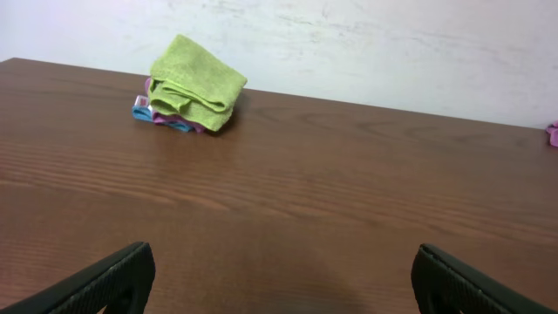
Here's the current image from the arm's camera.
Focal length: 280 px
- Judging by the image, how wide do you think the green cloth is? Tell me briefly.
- 12.9 centimeters wide.
